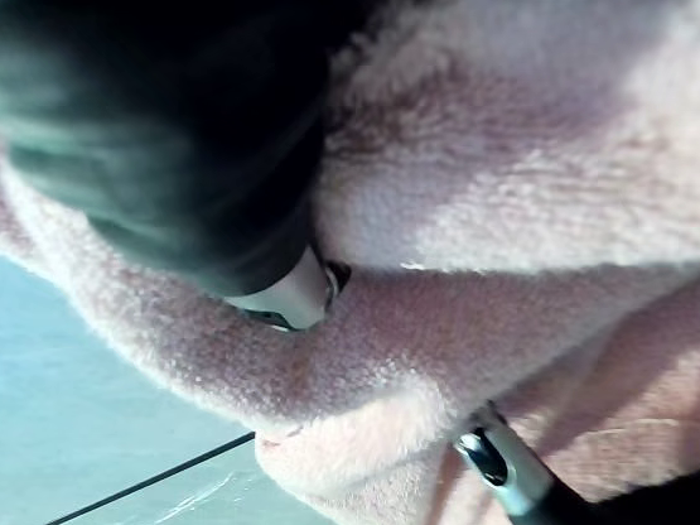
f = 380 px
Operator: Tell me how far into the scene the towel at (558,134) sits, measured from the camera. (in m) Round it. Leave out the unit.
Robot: 0.06
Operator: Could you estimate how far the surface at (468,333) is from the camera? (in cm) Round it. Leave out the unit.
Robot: 9
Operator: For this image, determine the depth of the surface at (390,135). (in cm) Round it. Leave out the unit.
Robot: 7
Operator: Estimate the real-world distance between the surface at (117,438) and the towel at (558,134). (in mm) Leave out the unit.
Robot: 319
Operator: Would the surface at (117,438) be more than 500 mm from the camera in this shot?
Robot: no
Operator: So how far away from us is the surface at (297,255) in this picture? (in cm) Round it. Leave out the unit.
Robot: 8
